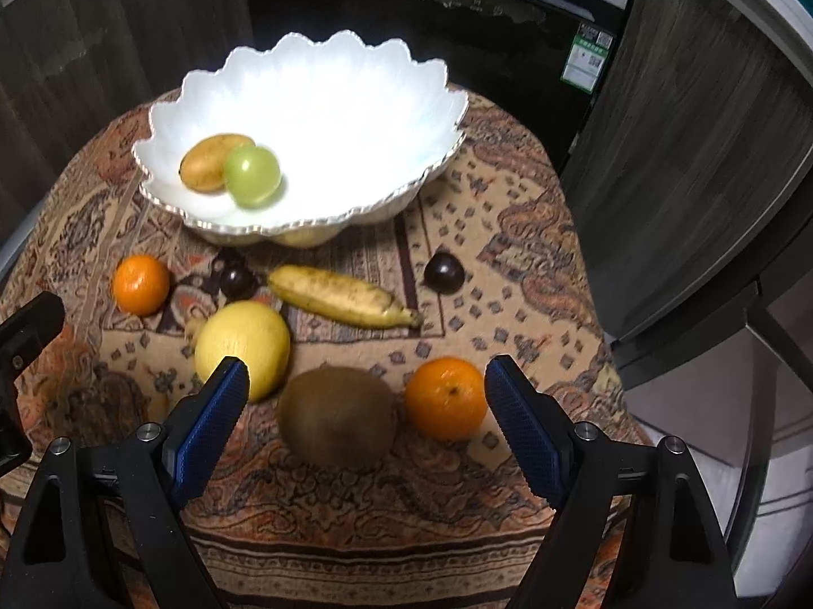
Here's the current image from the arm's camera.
### Suppose the image is cut down the middle and the two halves trade places. Would the green apple then sit in the right-hand half?
yes

### Moving at the same steady speed straight from the camera, which could the gripper reach first, the kiwi or the green apple?
the kiwi

### Hit the yellow round fruit near (248, 344) sideways toward the farthest side edge of the frame. Which way is that, left or right?
right

### With a dark bar growing down from the image's top, would the banana stay uncovered longer than the kiwi?
no

### Seen by the camera, which item is not farther left, the mango or the kiwi?
the kiwi

### If the mango is the target, which direction of camera turn would correct the aim, left or right?
left

